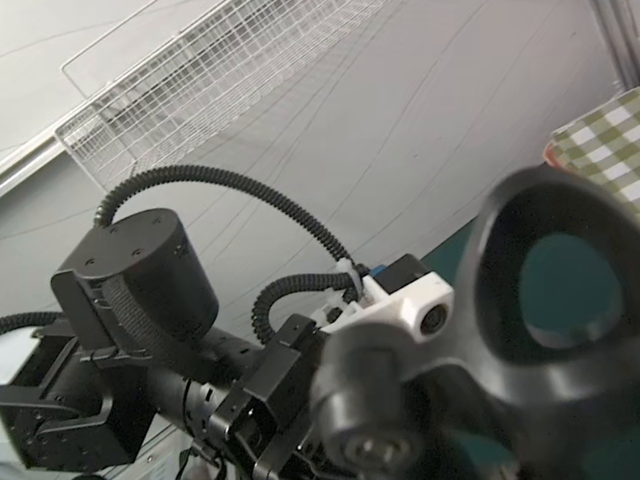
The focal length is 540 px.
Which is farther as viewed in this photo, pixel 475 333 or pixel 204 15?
pixel 204 15

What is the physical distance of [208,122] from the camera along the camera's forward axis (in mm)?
657

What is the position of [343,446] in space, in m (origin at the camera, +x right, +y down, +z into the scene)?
(0.004, 0.030, 0.087)

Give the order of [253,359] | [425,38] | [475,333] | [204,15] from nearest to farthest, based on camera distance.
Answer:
[475,333], [253,359], [204,15], [425,38]

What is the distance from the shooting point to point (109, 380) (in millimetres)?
317

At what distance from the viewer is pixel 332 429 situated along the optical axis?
86 millimetres

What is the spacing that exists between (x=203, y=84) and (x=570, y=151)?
1.566 ft

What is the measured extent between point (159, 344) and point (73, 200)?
459 mm

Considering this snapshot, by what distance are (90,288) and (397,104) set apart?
52.1cm

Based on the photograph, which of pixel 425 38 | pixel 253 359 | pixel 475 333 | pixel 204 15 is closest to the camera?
pixel 475 333

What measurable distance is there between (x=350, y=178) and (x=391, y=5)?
218mm

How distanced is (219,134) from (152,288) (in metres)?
0.435

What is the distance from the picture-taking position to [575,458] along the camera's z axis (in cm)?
8.0

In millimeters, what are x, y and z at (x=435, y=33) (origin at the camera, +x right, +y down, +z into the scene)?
(153, -256, 688)

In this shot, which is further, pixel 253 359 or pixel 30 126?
pixel 30 126

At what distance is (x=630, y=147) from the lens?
631 millimetres

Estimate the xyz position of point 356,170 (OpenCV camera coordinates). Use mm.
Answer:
(52, -92, 735)

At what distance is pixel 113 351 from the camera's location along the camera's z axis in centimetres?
30.9

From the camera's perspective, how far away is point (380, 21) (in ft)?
2.198

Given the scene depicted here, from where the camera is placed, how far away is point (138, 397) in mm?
329

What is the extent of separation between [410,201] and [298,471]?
54.9 centimetres

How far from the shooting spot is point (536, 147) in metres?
0.774
